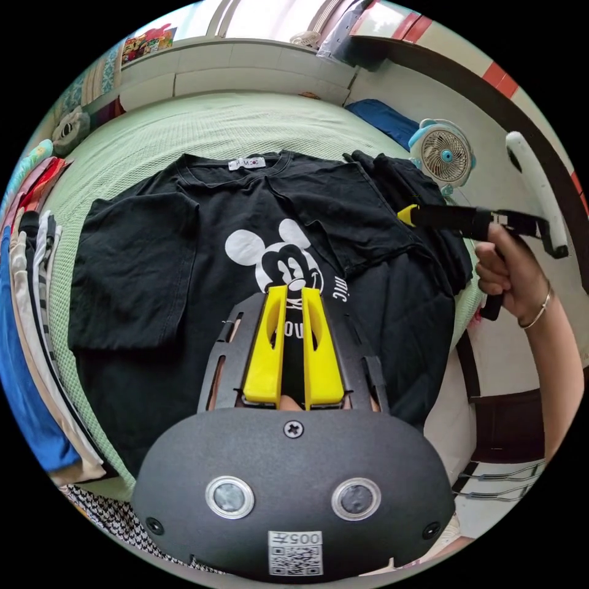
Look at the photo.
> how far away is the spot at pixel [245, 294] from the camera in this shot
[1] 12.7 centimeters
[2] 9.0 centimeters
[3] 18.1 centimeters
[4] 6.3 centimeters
[3]
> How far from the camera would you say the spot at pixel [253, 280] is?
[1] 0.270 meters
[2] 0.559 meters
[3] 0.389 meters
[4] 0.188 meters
[4]
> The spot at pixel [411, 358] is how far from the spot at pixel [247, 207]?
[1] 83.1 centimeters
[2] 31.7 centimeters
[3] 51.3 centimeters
[2]
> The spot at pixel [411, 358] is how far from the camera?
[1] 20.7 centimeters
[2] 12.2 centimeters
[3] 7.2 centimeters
[1]
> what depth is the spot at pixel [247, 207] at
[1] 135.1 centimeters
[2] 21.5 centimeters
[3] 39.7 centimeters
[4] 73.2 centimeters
[2]
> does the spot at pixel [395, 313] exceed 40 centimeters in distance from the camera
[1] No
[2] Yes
[1]
